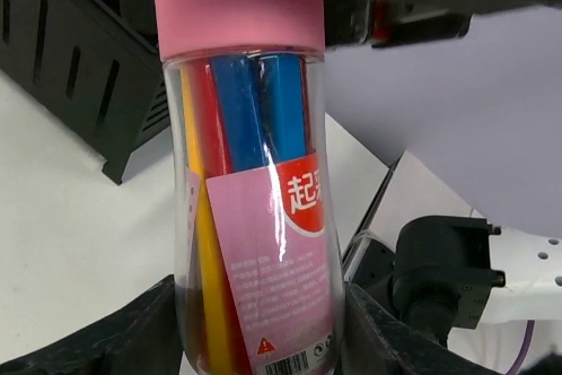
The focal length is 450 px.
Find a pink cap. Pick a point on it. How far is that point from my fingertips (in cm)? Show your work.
Where the fingertips would meet: at (261, 292), depth ≈ 14.9 cm
Pink cap: at (205, 11), depth ≈ 9.8 cm
Forward = object depth − fingertip depth = 9.8 − 14.9 = -5.1 cm
Right of the fingertips ≈ -1.0 cm
Down from the fingertips ≈ -6.8 cm
Straight-line distance = √(forward² + right² + down²) = √((-5.1)² + (-1.0)² + (-6.8)²) = 8.6 cm
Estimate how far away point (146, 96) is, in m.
0.304
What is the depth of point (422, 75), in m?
0.554
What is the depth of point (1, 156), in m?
0.343
